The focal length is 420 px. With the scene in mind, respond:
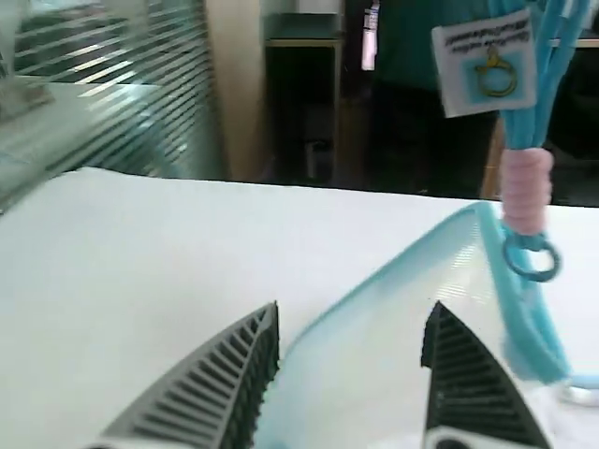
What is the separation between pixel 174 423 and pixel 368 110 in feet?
4.105

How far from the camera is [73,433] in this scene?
31.6cm

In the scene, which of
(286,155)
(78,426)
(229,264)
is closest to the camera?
(78,426)

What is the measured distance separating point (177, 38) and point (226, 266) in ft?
2.297

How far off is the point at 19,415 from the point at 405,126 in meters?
1.013

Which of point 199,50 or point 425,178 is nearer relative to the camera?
point 199,50

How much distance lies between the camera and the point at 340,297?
1.379ft

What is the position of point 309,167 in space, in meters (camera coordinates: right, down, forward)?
(0.045, -0.287, 2.067)

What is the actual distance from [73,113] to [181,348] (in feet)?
1.745

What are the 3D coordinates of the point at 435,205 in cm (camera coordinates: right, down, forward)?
(17.9, -2.8, 56.0)

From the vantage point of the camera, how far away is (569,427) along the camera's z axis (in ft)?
0.966

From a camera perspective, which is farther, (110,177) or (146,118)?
(146,118)

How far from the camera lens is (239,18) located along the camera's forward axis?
122.8 centimetres

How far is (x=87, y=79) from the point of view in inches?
28.97

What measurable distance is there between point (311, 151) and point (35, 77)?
4.834 feet

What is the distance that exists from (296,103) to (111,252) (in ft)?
5.113

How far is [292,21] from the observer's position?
1818 millimetres

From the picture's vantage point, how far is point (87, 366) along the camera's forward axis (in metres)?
0.369

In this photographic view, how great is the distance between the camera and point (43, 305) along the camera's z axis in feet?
1.442

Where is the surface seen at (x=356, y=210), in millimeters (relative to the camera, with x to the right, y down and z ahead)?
(74, -21, 561)

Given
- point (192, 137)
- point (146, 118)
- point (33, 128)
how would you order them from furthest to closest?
point (192, 137) → point (146, 118) → point (33, 128)

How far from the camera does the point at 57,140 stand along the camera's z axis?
2.283 ft

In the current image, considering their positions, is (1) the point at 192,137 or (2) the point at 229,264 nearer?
(2) the point at 229,264
